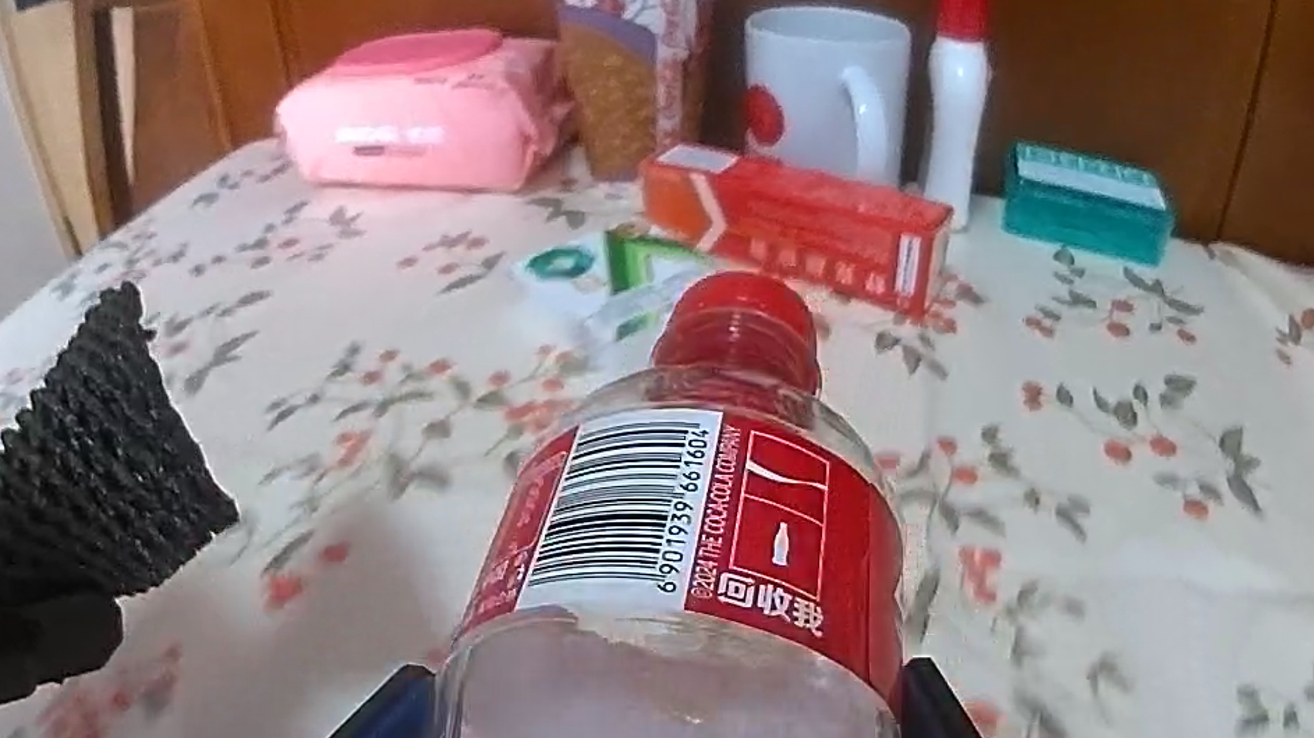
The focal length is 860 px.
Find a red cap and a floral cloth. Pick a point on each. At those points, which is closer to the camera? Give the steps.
Red cap: pixel (739, 316), depth ≈ 14.9 cm
Floral cloth: pixel (1258, 542), depth ≈ 24.0 cm
Depths: 14.9 < 24.0
Closer: red cap
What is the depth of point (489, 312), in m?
0.359
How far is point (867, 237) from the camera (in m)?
0.331
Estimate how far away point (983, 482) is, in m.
0.271
